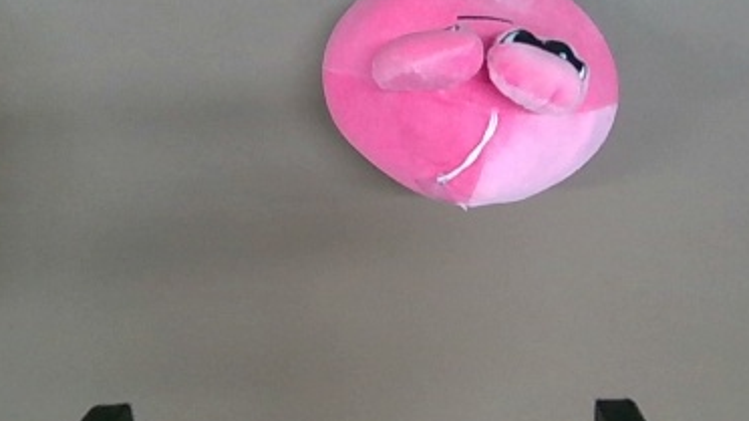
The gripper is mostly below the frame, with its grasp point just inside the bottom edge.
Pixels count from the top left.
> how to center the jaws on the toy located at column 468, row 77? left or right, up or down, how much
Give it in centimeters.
To face the toy located at column 468, row 77 head-on, the hand should translate 4.0 centimetres to the right and 5.9 centimetres up.
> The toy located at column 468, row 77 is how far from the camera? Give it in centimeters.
The estimated depth of the toy located at column 468, row 77 from the camera is 41.2 centimetres.
